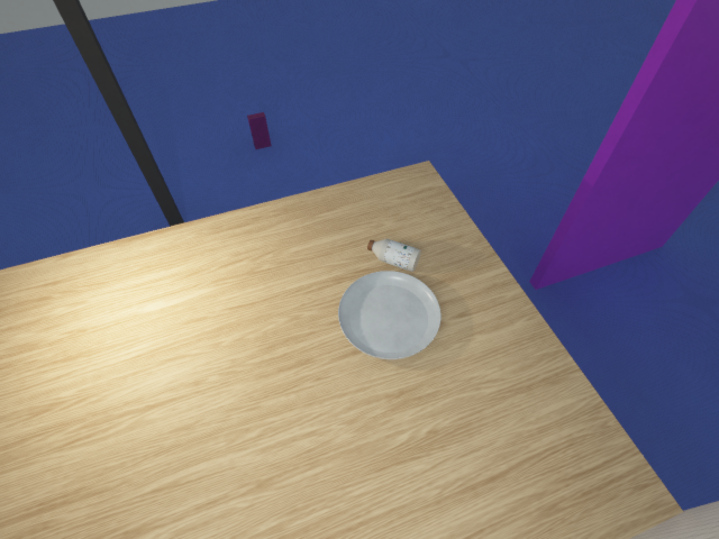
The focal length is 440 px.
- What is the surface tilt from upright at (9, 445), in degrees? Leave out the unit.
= 90
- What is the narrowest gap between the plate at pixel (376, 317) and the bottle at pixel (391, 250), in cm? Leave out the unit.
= 2
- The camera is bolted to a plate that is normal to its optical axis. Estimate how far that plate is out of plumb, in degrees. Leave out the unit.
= 53
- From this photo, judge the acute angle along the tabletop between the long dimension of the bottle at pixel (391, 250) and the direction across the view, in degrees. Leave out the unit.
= 25
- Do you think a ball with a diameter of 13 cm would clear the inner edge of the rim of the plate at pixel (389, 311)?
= yes
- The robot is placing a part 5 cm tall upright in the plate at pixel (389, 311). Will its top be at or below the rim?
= no
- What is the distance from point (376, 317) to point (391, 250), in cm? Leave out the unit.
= 19
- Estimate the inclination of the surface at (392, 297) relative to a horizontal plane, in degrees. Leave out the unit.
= 0
